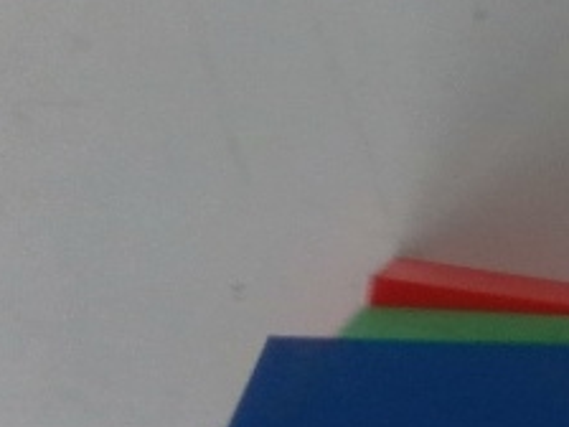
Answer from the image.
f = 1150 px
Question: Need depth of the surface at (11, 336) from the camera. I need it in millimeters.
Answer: Maybe 239 millimeters.

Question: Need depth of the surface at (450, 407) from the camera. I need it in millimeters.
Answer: Maybe 112 millimeters.

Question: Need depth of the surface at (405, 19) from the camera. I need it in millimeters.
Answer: Maybe 233 millimeters.

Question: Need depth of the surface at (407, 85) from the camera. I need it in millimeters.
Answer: Maybe 232 millimeters.

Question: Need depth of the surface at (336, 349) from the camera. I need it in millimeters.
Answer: Maybe 134 millimeters.

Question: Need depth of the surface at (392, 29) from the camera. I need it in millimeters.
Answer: Maybe 233 millimeters.

